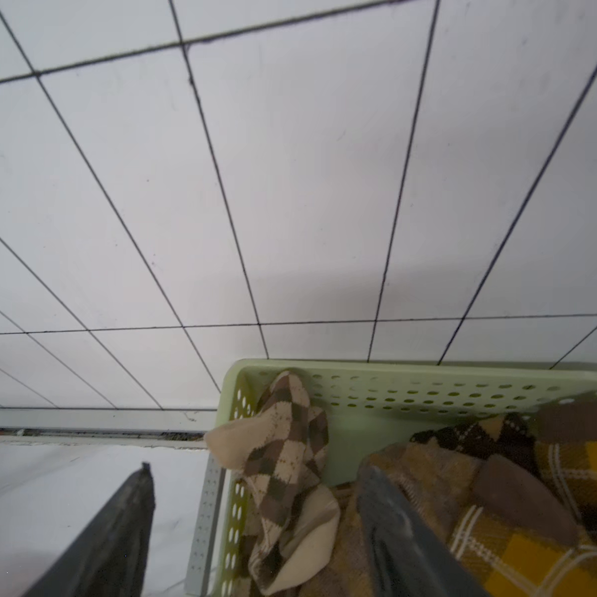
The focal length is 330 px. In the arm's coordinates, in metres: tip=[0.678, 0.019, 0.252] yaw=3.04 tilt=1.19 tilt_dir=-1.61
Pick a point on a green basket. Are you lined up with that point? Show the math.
Green basket: at (383, 370)
Spot straight below the gripper: (289, 561)
Error right in the picture: about 0.081 m
Error up in the picture: about 0.107 m
Picture right, in the arm's axes = (cos(yaw), sin(yaw)) = (cos(3.04), sin(3.04)) = (-0.995, 0.101)
Picture up, in the arm's axes = (-sin(yaw), cos(yaw)) = (-0.101, -0.995)
Move = error right * picture right + error up * picture up = 0.081 * (-0.995, 0.101) + 0.107 * (-0.101, -0.995) = (-0.091, -0.098) m
Target = tip + move = (0.678, 0.019) + (-0.091, -0.098) = (0.587, -0.079) m
Length of the move = sqrt((-0.091)^2 + (-0.098)^2) = 0.134 m
Lined up (within 0.02 m)? 0.134 >= 0.02, so no
